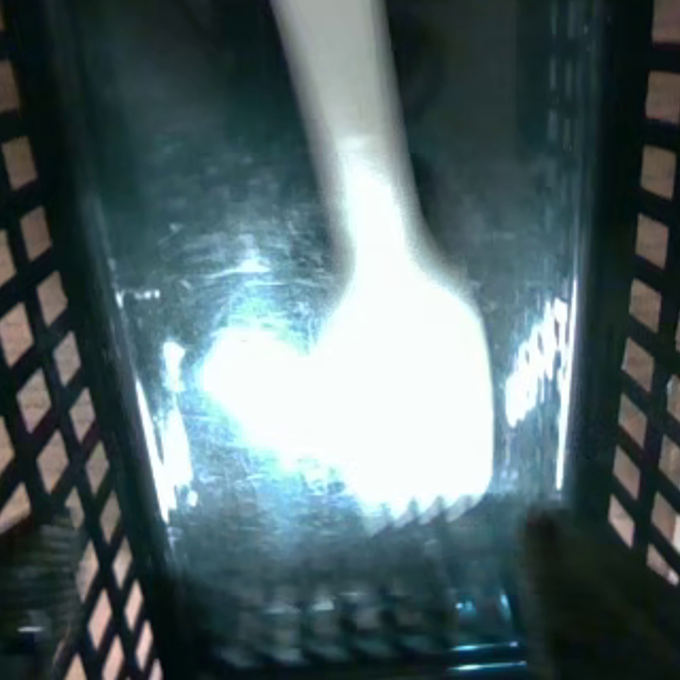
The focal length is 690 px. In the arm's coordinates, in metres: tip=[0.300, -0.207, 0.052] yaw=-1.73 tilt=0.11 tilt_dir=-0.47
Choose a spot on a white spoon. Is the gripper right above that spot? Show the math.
White spoon: at (400, 394)
Spot straight below the gripper: (282, 359)
Error right in the picture ≈ 0.026 m
Error up in the picture ≈ -0.009 m
Picture right, in the arm's axes = (cos(yaw), sin(yaw)) = (cos(-1.73), sin(-1.73)) = (-0.159, -0.987)
Picture up, in the arm's axes = (-sin(yaw), cos(yaw)) = (0.987, -0.159)
Move = error right × picture right + error up × picture up = 0.026 × (-0.159, -0.987) + (-0.009) × (0.987, -0.159) = (-0.013, -0.024) m
Target = tip + move = (0.300, -0.207) + (-0.013, -0.024) = (0.287, -0.231) m
Distance to move = √((-0.013)² + (-0.024)²) = 0.027 m
Lined up (within 0.02 m)? 0.027 ≥ 0.02, so no
